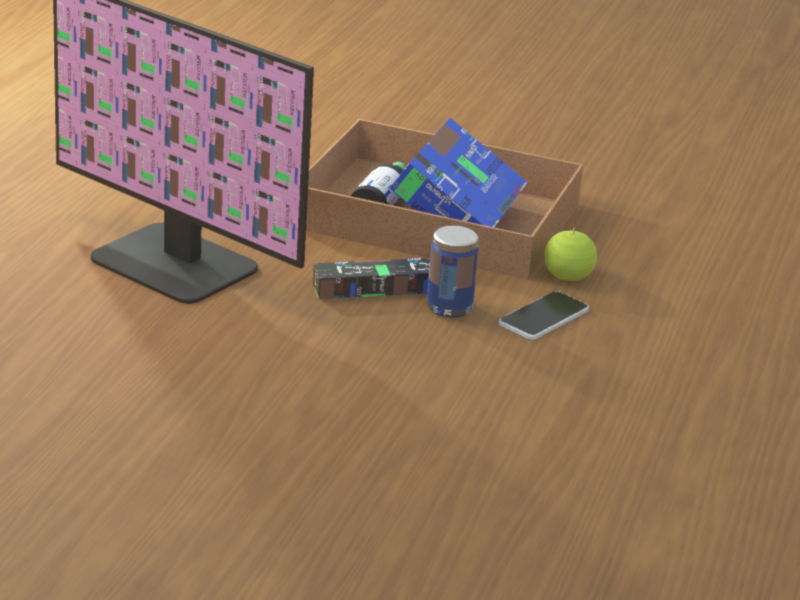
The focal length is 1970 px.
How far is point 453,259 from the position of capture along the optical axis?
2890mm

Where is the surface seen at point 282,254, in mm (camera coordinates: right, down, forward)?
(-171, -66, 2873)

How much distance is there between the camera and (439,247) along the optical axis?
9.500ft

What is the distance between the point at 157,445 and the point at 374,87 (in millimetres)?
1300

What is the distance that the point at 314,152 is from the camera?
11.266 feet

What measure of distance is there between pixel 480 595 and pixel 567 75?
169.6 centimetres

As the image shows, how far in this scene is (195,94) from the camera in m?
2.87

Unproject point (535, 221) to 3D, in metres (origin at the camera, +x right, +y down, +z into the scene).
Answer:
(0.223, -0.129, 3.244)

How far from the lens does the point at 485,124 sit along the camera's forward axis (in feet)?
11.79

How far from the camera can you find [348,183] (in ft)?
10.91

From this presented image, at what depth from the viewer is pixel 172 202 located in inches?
117.30

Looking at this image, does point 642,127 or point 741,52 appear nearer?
point 642,127

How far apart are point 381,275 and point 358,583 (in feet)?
2.38

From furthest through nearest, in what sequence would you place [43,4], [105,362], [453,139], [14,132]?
[43,4] → [14,132] → [453,139] → [105,362]

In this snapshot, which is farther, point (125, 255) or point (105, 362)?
point (125, 255)

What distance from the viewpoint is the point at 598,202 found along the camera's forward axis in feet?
10.93

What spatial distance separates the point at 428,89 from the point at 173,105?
2.987ft

